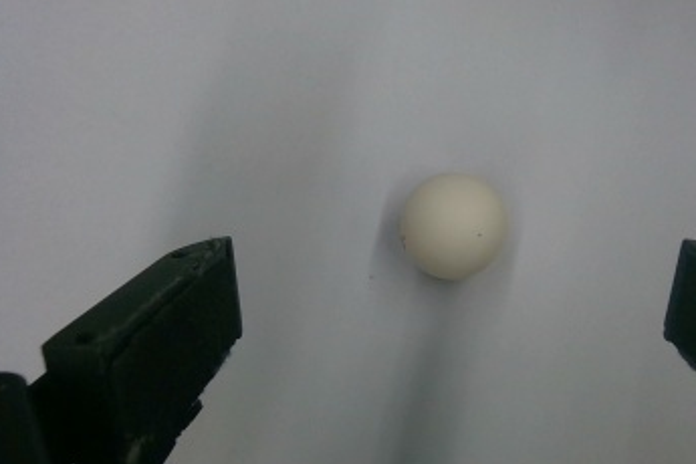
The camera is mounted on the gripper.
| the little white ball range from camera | 155 mm |
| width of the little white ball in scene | 41 mm |
